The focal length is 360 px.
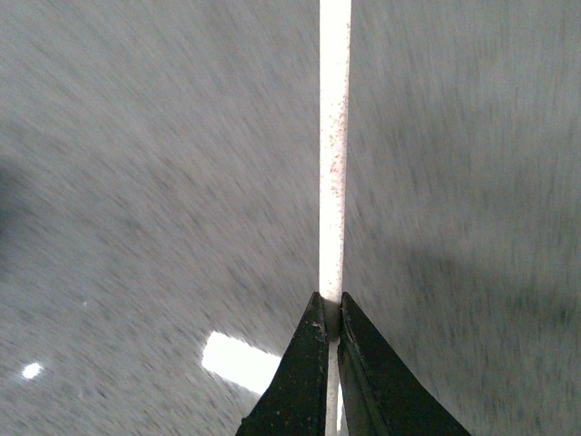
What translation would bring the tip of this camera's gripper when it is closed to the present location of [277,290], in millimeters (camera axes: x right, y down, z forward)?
(-15, 12, 83)

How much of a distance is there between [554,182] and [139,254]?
21.4 cm

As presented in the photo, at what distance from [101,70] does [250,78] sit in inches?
4.11

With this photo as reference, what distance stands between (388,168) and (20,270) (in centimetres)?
22.7

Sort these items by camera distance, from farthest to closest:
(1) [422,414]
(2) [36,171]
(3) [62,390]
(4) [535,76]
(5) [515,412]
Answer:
(2) [36,171] → (3) [62,390] → (4) [535,76] → (5) [515,412] → (1) [422,414]

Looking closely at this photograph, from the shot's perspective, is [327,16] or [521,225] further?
[521,225]

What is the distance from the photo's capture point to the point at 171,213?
204 mm

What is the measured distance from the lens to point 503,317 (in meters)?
0.16

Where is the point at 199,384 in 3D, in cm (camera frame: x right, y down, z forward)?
(-4.7, 8.3, 18.5)

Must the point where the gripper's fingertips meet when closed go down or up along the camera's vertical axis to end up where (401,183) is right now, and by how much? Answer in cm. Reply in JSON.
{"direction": "up", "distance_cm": 4.2}

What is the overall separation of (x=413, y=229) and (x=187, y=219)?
120 mm

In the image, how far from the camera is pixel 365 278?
17.5cm

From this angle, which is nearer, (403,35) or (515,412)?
(515,412)

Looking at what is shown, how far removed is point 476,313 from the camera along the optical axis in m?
0.16

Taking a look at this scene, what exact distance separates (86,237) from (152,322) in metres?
0.07

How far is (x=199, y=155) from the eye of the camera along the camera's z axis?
20.7 centimetres

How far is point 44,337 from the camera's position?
0.21 meters

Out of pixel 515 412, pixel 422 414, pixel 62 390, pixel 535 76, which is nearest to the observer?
pixel 422 414

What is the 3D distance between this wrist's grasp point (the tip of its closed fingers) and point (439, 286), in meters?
0.09

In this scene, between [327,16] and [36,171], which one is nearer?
[327,16]

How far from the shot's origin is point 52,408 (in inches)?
7.89

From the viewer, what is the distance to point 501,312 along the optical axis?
0.16 m

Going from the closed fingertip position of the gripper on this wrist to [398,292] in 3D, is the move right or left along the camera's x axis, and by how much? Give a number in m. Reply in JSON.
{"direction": "right", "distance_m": 0.043}

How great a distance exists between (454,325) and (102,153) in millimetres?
219

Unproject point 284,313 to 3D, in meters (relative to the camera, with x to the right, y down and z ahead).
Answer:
(-0.003, 0.046, 0.181)

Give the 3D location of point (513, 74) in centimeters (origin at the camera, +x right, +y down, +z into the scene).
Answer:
(11.0, -7.3, 17.6)

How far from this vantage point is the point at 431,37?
7.40 inches
